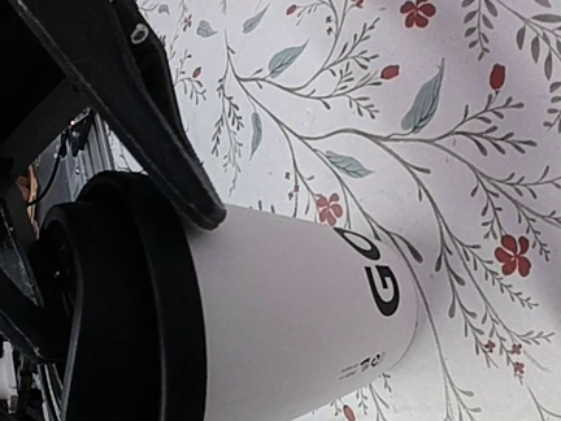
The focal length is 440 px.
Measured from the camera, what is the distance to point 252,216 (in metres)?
0.118

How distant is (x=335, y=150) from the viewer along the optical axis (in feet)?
0.658

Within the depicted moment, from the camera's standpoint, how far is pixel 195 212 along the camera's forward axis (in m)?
0.089

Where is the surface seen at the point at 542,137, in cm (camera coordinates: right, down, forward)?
(8.7, -2.5, 12.9)

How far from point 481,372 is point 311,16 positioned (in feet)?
0.603

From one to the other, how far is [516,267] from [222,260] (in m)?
0.099

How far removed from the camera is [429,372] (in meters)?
0.154

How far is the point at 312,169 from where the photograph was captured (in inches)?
8.31

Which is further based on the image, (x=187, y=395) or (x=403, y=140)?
(x=403, y=140)

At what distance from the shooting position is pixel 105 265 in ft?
0.279

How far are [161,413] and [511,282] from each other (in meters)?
0.117

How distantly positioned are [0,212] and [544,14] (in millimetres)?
193

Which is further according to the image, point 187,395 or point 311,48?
point 311,48

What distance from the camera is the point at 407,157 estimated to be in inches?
6.72

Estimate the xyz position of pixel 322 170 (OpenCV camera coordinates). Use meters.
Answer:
(0.020, -0.018, 0.206)

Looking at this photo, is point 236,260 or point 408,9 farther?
point 408,9

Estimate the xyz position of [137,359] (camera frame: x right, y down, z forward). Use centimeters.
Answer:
(-2.8, 2.9, 8.0)

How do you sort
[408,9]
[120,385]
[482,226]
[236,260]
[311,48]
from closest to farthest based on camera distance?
[120,385]
[236,260]
[482,226]
[408,9]
[311,48]

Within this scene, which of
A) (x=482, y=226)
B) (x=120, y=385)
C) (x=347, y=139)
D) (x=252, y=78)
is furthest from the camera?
(x=252, y=78)

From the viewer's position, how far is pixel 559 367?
117mm

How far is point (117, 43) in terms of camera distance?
0.274ft

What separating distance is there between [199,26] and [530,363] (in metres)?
0.296

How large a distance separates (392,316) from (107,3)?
0.415 feet
